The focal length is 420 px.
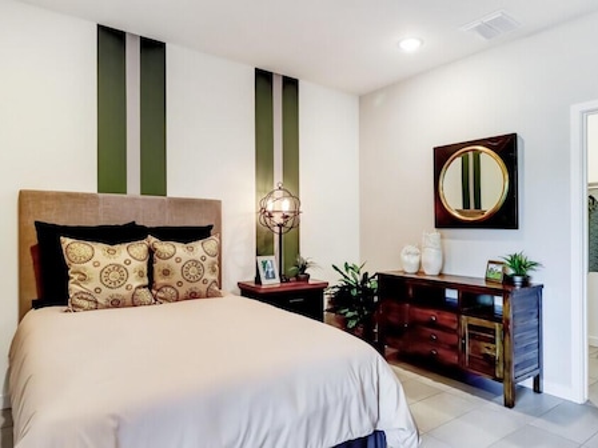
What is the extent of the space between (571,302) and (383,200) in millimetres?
1941

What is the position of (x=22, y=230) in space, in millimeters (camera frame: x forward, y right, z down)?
(2798, -1788, 39)

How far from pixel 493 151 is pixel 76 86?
10.3ft

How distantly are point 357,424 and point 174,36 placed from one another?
2.99 m

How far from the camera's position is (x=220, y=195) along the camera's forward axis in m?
3.70

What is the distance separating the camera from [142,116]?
3.29 metres

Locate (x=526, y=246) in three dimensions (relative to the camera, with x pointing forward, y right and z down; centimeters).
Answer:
(313, 171, 17)

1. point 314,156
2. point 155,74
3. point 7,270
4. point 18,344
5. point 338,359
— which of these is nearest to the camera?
point 338,359

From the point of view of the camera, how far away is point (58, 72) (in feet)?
9.76

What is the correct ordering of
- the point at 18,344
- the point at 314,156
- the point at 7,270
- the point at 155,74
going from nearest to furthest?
the point at 18,344 < the point at 7,270 < the point at 155,74 < the point at 314,156

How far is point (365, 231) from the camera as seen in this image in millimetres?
4553

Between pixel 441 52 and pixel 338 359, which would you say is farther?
pixel 441 52

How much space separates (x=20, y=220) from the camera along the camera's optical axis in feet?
9.19

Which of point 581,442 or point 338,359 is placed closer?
point 338,359

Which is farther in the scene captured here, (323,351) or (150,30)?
(150,30)

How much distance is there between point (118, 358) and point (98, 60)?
2397 mm

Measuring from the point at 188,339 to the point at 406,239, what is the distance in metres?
2.73

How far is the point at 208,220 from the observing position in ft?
11.5

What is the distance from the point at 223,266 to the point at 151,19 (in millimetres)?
1966

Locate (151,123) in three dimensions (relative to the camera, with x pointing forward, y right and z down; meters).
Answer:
(3.34, -1.15, -0.79)

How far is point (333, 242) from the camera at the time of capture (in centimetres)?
443

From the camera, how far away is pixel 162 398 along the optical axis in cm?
134

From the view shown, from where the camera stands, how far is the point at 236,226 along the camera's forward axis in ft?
12.5
